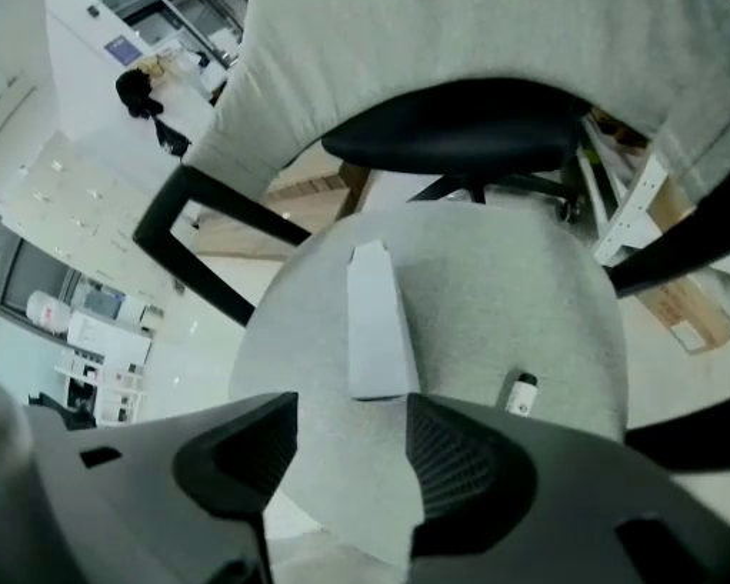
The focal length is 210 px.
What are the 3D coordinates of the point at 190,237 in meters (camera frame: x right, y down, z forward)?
(-1.800, -0.564, 1.815)

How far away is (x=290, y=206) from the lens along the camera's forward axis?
0.99m

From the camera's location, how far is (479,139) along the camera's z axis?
0.23 meters

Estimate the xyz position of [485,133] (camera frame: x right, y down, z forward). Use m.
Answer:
(0.155, -0.200, 0.220)

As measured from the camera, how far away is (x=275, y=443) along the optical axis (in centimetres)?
7.3

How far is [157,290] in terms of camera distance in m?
1.56

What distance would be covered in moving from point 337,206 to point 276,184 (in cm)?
42.4

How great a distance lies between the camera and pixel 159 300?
1.57 m

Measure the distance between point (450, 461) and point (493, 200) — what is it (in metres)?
0.81

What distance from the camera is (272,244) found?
96.6 cm

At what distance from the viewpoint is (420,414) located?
82mm

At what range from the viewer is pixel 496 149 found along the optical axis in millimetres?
223

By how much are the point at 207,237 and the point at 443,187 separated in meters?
1.79

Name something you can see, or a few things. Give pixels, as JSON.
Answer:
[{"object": "chair seat", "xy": [520, 297]}, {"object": "backrest", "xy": [463, 13]}]

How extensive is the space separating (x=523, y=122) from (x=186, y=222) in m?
2.71
